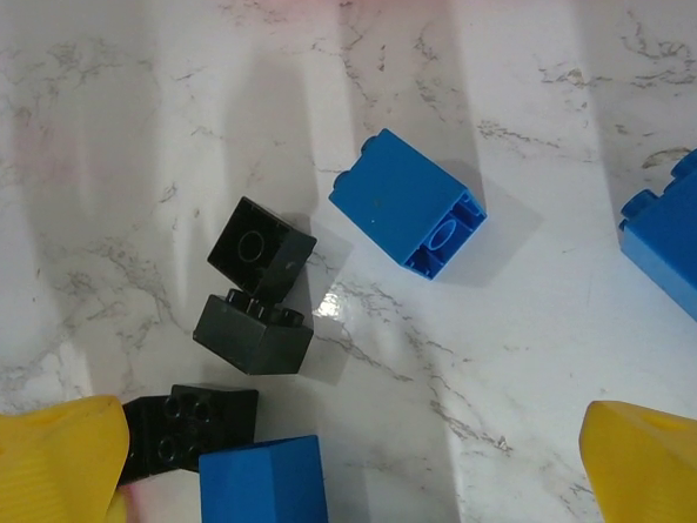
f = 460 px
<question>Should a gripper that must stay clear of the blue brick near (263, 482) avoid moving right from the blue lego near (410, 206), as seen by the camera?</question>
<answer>no</answer>
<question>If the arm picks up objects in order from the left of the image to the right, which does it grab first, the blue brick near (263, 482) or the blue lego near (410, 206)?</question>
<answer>the blue brick</answer>
